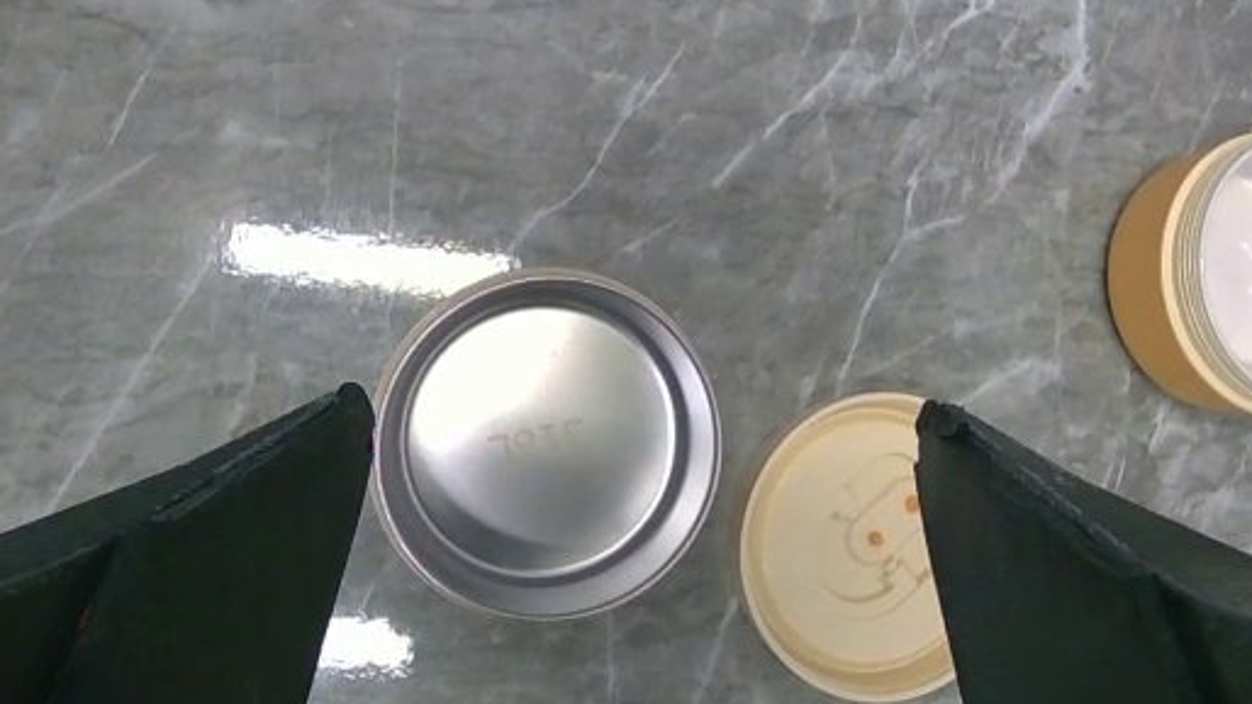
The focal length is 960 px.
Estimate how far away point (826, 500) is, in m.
0.372
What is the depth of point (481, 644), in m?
0.347
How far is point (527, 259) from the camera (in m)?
0.360
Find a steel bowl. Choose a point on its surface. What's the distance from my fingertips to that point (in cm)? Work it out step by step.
Where the fingertips would meet: at (640, 417), depth ≈ 14.9 cm
Steel bowl: at (549, 417), depth ≈ 34.6 cm
Forward = object depth − fingertip depth = 34.6 − 14.9 = 19.7 cm
Right of the fingertips ≈ -4.1 cm
Down from the fingertips ≈ 2.4 cm
Straight-line distance = √(forward² + right² + down²) = √(19.7² + (-4.1)² + 2.4²) = 20.3 cm
